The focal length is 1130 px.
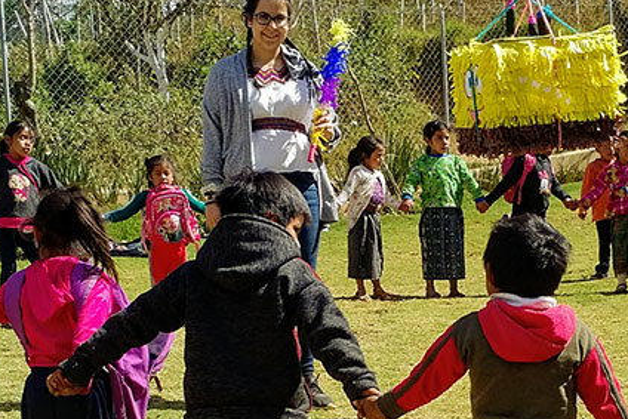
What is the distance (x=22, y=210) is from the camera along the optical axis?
8640 mm

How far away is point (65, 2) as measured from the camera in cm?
1221

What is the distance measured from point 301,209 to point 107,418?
3.17ft

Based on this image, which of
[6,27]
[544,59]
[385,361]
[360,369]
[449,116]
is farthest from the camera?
[449,116]

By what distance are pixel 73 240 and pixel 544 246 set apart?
1.62m

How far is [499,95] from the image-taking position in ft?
15.8

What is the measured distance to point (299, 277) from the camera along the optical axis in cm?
325

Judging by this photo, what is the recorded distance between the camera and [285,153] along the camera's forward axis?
4894 mm

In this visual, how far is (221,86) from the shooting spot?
4781 millimetres

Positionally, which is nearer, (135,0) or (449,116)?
(135,0)

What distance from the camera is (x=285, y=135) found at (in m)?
4.89

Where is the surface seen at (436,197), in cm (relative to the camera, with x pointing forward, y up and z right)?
(975, 10, 106)

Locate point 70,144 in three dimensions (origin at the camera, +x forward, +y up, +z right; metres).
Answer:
(12.86, 0.74, -2.76)

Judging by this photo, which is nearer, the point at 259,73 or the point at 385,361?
the point at 259,73

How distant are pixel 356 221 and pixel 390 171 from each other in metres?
4.25

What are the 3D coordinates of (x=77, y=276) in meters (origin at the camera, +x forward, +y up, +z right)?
(3.71, -0.22, -0.77)

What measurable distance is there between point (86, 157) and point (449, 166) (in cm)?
490

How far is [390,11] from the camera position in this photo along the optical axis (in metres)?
15.4

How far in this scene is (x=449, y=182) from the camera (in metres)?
9.70

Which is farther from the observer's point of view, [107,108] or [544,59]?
[107,108]

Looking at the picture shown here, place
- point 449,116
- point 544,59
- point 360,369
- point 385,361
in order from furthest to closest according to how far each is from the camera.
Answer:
point 449,116 → point 385,361 → point 544,59 → point 360,369

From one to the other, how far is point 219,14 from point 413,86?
462 centimetres

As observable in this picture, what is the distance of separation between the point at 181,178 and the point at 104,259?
9287 millimetres
